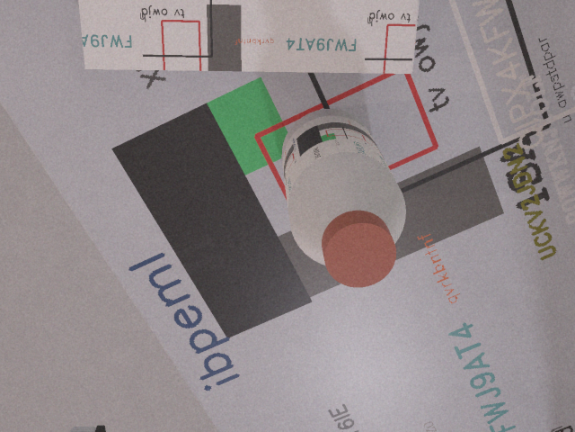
<question>Depth comparison between point 130,385 and the bottle at pixel 341,197: which is farther?
a. the bottle at pixel 341,197
b. point 130,385</question>
<answer>b</answer>
<question>How far from the camera would you say point 517,258 is?
a. 20.1 cm
b. 43.8 cm</question>
<answer>b</answer>
<question>Measure the straight-line distance from point 130,385 to the bottle at pixel 341,197.
a. 123.1 cm
b. 350.8 cm
c. 207.8 cm</question>
<answer>a</answer>
<question>Hey, which is nearer the camera, point 302,6 or point 171,406?
a. point 171,406
b. point 302,6</question>
<answer>b</answer>
